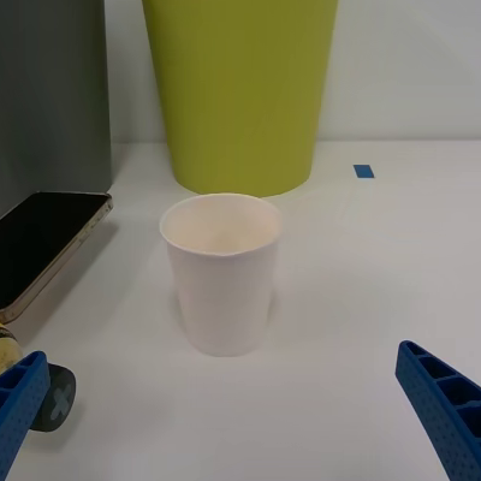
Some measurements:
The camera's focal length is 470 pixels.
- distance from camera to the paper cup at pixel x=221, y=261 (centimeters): 24
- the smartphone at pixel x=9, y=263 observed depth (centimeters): 32
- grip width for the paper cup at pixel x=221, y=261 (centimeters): 6
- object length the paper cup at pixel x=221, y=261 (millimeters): 101
